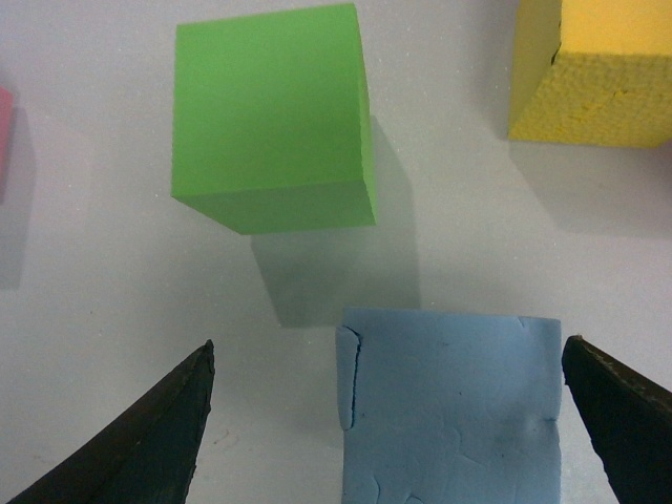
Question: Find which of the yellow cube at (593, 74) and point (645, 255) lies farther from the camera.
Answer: Point (645, 255).

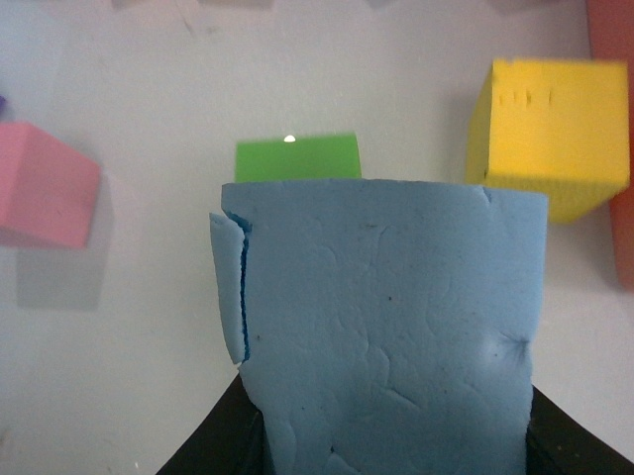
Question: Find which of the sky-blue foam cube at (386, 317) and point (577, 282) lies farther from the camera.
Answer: Point (577, 282).

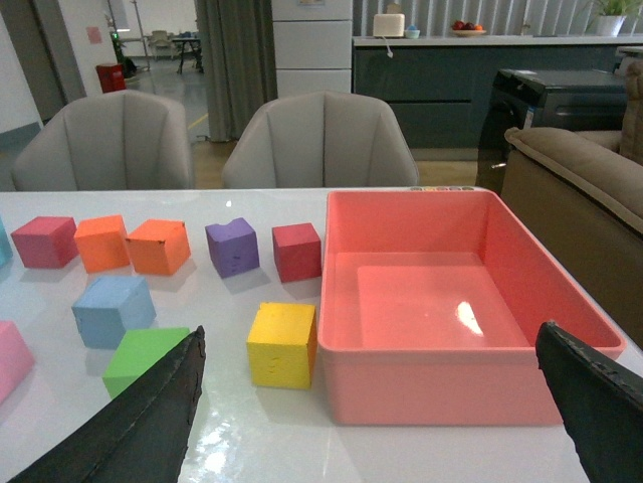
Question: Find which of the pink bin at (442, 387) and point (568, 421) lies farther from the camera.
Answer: The pink bin at (442, 387).

